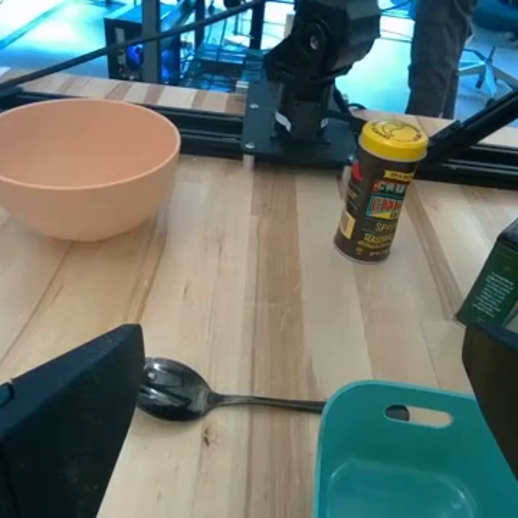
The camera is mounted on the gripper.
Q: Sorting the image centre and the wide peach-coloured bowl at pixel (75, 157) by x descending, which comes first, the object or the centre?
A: the centre
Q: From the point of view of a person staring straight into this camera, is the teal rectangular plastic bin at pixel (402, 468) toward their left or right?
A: left
